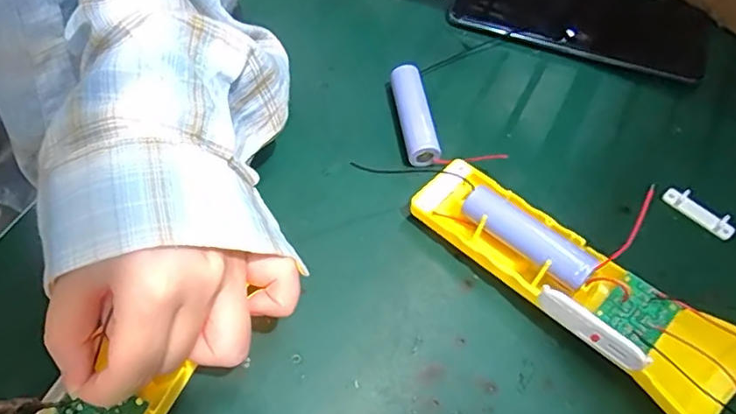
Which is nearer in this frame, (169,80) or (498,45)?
(169,80)

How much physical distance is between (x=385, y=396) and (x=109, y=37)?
20.2 centimetres

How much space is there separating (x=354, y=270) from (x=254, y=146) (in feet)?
0.27

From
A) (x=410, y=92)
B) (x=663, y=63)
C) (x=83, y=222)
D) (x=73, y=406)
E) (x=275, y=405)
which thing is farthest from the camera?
(x=663, y=63)

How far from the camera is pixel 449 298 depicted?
0.960 ft

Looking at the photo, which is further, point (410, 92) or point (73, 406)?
point (410, 92)

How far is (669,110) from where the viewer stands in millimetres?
380

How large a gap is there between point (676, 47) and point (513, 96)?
12.3cm

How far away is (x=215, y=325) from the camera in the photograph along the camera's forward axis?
214mm

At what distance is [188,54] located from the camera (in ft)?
0.76

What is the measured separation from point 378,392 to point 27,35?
0.762 feet

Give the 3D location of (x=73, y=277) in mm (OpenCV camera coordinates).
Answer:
(-114, 27, 202)

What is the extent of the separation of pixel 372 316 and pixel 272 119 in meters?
0.11

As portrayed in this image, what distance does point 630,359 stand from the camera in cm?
25.7

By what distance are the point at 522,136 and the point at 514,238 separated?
0.09 metres

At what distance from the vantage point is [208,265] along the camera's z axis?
20.0cm

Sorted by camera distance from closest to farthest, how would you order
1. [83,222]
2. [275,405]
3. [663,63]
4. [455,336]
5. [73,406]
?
[83,222], [73,406], [275,405], [455,336], [663,63]

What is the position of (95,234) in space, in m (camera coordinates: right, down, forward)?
(-0.097, 0.010, 0.186)

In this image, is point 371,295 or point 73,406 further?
point 371,295

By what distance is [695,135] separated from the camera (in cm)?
36.6

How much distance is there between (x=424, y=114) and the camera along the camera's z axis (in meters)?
0.34

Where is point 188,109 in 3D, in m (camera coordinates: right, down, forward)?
(-0.074, -0.040, 0.222)

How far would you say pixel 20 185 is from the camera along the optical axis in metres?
0.33
